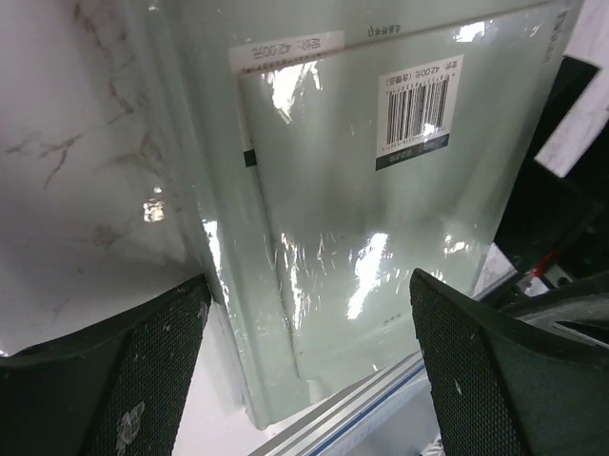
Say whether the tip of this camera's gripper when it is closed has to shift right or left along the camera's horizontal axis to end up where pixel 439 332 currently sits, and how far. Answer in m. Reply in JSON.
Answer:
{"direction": "right", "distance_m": 0.040}

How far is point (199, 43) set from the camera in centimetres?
8.8

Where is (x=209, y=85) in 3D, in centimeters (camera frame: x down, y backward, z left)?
(-3.6, -9.3, 2.5)

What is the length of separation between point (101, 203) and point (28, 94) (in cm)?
3.3

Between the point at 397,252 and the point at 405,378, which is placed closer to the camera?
the point at 397,252

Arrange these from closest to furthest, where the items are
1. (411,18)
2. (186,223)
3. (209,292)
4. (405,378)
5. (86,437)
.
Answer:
1. (86,437)
2. (411,18)
3. (186,223)
4. (209,292)
5. (405,378)

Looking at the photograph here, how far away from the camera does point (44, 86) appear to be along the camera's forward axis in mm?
86

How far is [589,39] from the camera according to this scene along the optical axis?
10.78 inches

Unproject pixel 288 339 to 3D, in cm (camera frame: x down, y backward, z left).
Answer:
(5.0, -16.8, 1.0)

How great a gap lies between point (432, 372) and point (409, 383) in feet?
1.167

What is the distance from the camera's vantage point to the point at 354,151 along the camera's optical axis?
12.3 cm

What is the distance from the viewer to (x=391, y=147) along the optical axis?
0.129 metres

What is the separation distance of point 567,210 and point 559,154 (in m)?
0.244

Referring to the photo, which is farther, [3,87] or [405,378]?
[405,378]

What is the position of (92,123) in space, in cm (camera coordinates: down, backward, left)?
(-2.8, -9.6, 5.6)

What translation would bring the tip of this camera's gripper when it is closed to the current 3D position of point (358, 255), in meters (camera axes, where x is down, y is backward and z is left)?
(-0.008, -0.005, -0.022)

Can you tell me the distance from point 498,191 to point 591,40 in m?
0.202

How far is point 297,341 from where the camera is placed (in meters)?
0.172

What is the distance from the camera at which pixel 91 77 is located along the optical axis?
0.091 m

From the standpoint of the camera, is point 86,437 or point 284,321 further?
point 284,321

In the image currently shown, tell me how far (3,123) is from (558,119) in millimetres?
219

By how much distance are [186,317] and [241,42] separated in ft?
0.282

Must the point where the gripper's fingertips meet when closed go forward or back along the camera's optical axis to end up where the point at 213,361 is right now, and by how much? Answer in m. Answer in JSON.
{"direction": "forward", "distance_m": 0.030}

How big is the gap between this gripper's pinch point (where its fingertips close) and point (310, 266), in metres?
0.006

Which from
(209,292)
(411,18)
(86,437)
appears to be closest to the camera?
(86,437)

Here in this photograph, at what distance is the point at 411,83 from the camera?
0.117 metres

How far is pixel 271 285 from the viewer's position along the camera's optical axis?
0.143 m
